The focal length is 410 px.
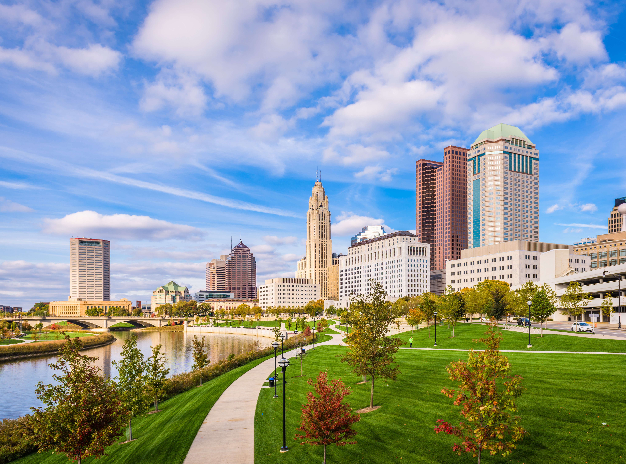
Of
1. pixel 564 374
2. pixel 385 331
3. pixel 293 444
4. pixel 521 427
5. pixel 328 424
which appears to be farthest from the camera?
pixel 385 331

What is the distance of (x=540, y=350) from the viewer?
40156mm

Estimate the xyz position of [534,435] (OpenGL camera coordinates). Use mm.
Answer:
(10006, -9184, -18656)

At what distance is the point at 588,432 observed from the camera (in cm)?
1806

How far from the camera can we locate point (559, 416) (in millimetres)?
19891

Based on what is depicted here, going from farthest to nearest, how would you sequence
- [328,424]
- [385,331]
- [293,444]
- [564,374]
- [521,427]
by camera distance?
[385,331] > [564,374] > [293,444] > [328,424] > [521,427]

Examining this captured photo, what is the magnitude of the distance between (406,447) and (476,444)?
4.53 m

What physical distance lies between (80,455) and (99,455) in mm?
869

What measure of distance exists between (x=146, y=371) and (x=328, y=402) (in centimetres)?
2196

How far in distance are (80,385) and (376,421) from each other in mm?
15531

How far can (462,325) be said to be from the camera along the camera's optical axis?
246ft

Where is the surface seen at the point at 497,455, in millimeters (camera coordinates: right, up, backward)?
(7949, -9635, -17828)

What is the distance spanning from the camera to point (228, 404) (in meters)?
30.9

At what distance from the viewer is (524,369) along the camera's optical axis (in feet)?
92.7

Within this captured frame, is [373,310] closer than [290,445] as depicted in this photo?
No

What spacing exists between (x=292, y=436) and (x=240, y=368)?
28.6 metres

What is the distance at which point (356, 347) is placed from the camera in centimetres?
2923

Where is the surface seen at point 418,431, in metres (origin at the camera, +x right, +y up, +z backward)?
(5.32, -10.11, -20.91)

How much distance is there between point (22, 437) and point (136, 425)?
24.6 ft

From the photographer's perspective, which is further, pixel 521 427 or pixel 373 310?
pixel 373 310

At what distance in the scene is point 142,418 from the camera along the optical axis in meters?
32.5

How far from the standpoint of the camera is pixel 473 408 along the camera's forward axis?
604 inches
